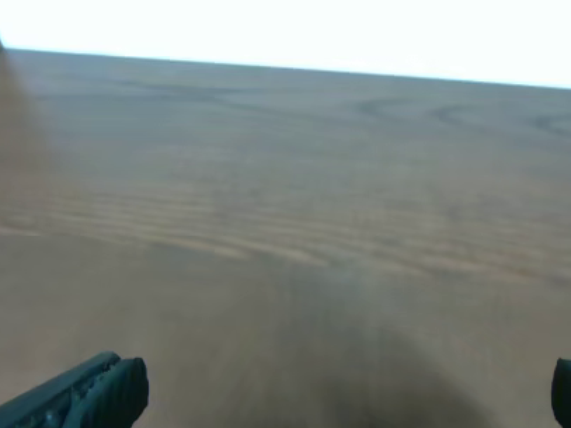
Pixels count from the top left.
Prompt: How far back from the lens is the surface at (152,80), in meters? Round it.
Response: approx. 0.60 metres

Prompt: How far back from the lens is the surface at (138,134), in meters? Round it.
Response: approx. 0.50 metres

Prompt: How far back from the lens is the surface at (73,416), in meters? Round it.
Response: approx. 0.08 metres

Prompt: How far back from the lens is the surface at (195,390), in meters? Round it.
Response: approx. 0.27 metres

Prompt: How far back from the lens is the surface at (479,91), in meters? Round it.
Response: approx. 0.54 metres

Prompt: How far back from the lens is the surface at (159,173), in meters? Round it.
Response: approx. 0.44 metres

